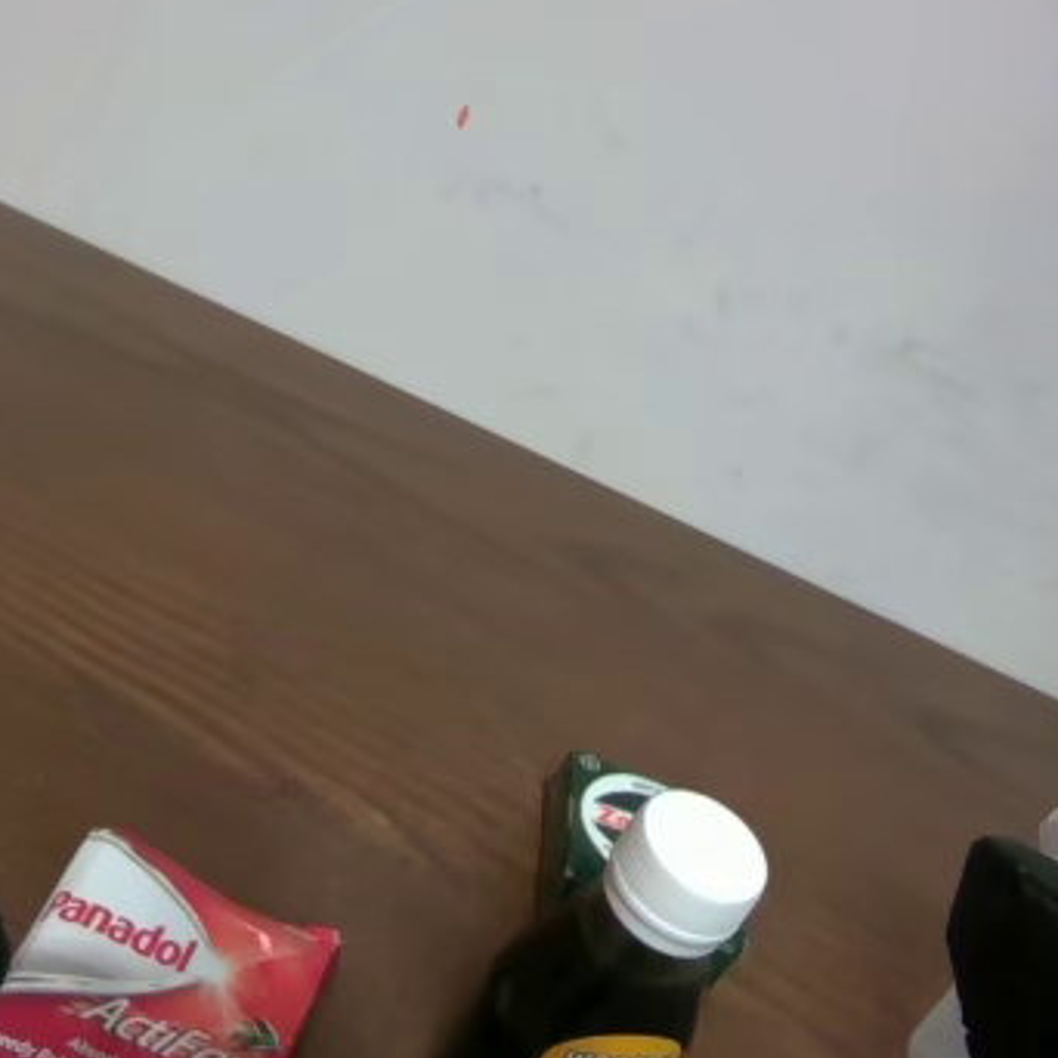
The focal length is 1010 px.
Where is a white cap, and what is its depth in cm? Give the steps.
Location: (688, 867)
Edges: (640, 941), (726, 812)
Size in the image = √((726 - 640)² + (941 - 812)²) = 155 px
True size ≈ 3.3 cm
Depth = focal length · true size / size in the image = 1010 · 3.3 / 155 = 21.5 cm
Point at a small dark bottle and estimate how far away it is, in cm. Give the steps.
Location: (580, 1028)
Edges: (532, 925), (695, 1020)
Size in the image = √((695 - 532)² + (1020 - 925)²) = 189 px
True size ≈ 4.0 cm
Depth = focal length · true size / size in the image = 1010 · 4.0 / 189 = 21.4 cm
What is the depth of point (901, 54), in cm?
48.8
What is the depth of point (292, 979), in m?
0.236
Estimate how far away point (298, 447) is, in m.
0.531
